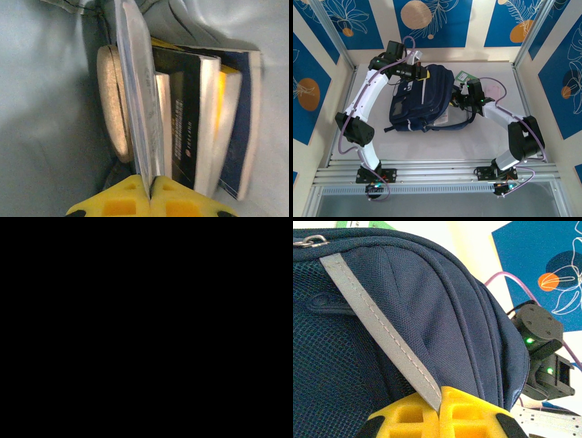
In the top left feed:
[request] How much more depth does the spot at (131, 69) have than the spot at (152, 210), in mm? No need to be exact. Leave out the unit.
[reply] 25
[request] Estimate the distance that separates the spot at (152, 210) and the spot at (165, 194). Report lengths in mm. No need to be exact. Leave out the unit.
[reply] 11
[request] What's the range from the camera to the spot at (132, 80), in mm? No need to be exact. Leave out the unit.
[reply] 87
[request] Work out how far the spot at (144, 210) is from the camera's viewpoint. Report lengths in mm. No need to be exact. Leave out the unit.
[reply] 63
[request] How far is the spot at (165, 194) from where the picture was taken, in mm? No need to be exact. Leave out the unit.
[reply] 73
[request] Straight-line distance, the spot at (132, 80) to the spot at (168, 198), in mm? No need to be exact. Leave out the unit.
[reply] 48
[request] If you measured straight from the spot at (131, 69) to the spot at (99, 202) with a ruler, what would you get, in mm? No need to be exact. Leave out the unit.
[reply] 52
